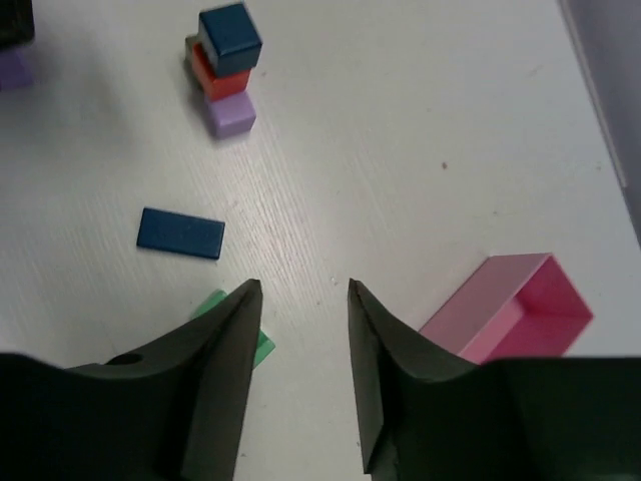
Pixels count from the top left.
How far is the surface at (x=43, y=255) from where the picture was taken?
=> About 27.6 centimeters
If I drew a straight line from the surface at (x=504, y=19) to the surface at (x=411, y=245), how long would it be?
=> About 26.8 centimeters
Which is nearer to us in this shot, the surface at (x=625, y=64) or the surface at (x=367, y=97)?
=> The surface at (x=367, y=97)
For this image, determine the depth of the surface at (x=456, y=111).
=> About 38.7 centimeters
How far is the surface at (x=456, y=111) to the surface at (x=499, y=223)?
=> About 12.1 centimeters
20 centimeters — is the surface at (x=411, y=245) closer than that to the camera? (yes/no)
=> No
